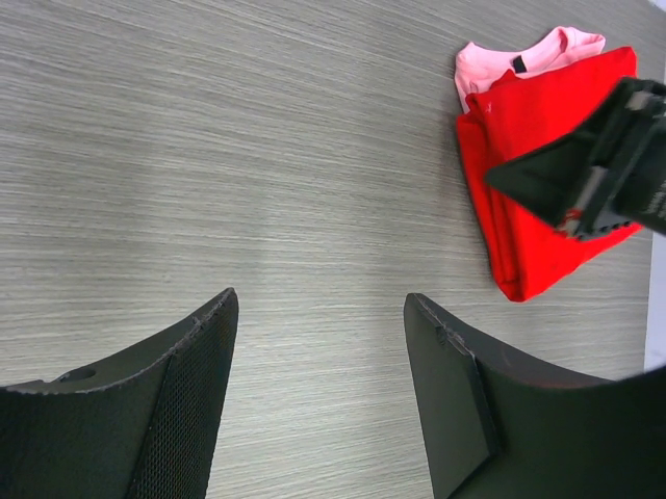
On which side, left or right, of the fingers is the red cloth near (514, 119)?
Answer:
Should be right.
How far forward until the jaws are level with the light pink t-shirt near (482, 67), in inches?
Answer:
Approx. 12.3 in.
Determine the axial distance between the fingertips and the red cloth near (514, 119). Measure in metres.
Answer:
Approx. 0.238 m.
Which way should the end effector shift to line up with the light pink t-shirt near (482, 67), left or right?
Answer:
It's right for the light pink t-shirt near (482, 67).
